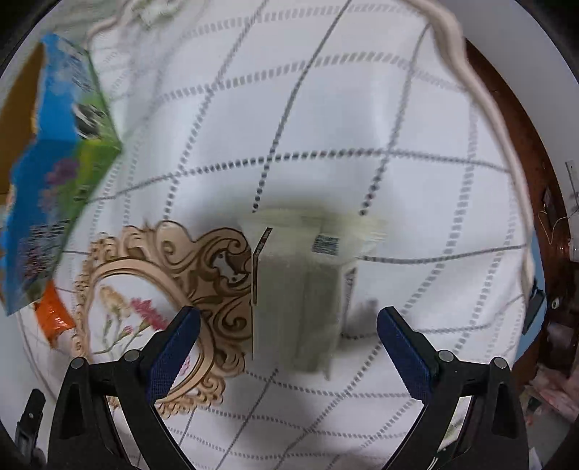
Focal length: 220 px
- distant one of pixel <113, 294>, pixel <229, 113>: pixel <113, 294>
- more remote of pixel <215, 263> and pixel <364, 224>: pixel <215, 263>
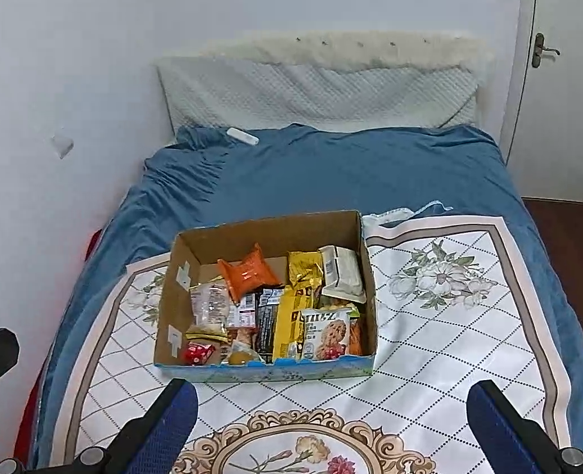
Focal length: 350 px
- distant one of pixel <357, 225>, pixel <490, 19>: pixel <490, 19>
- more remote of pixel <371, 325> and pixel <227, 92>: pixel <227, 92>
